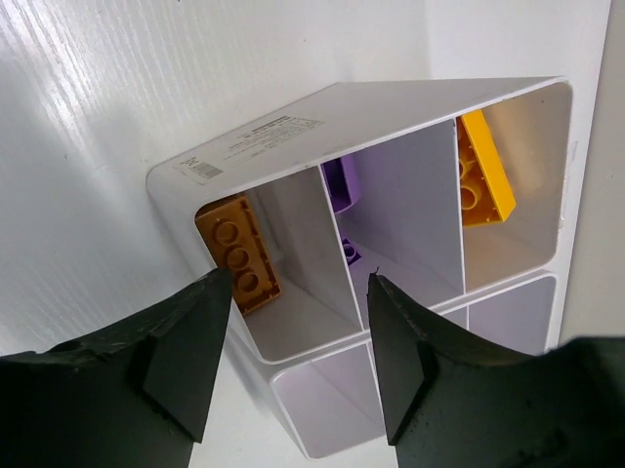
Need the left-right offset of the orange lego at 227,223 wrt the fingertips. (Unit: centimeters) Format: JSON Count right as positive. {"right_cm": -3.7}
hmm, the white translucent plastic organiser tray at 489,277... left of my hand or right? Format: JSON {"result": "right"}
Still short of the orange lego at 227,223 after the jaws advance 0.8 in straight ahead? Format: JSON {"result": true}
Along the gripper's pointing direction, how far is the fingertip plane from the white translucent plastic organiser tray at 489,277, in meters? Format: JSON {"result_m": 0.028}
